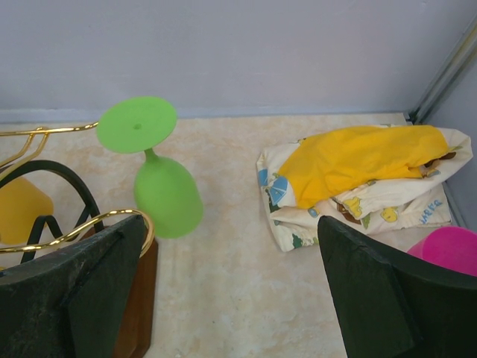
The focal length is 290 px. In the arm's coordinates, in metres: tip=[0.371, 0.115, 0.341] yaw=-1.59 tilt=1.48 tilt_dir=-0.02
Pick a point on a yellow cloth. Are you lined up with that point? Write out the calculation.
Yellow cloth: at (333, 162)
Spot straight below the gripper: (239, 324)
Error right in the picture ≈ 0.160 m
Error up in the picture ≈ 0.241 m
Picture right, in the arm's axes = (cos(yaw), sin(yaw)) = (cos(-1.59), sin(-1.59)) = (-0.019, -1.000)
Picture up, in the arm's axes = (-sin(yaw), cos(yaw)) = (1.000, -0.019)
Move = error right · picture right + error up · picture up = 0.160 · (-0.019, -1.000) + 0.241 · (1.000, -0.019) = (0.238, -0.165) m
Target = tip + move = (0.371, 0.115) + (0.238, -0.165) = (0.609, -0.050) m
Distance to move = √(0.238² + (-0.165)²) = 0.290 m
Lined up (within 0.02 m)? 0.290 ≥ 0.02, so no
